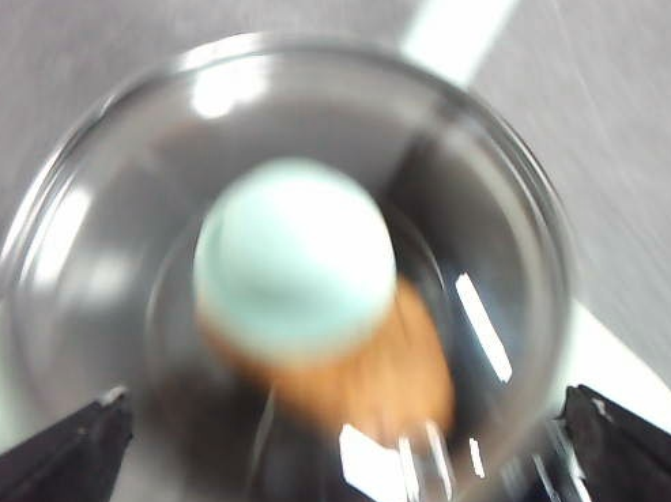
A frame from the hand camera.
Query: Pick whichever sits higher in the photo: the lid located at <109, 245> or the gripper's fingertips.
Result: The lid located at <109, 245> is higher in the photo.
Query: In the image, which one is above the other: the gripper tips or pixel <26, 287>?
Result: In the image, pixel <26, 287> is above the gripper tips.
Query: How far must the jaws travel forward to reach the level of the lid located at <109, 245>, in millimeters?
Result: About 77 millimeters, forward only.
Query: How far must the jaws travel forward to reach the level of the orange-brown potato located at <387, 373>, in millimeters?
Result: About 48 millimeters, forward only.
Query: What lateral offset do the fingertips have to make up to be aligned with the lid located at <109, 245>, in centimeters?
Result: Approximately 7.5 centimeters left.
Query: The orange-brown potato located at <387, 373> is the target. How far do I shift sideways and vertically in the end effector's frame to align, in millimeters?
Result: Move the gripper 10 millimeters right and 21 millimeters down.
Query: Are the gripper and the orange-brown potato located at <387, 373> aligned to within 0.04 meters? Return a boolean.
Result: True
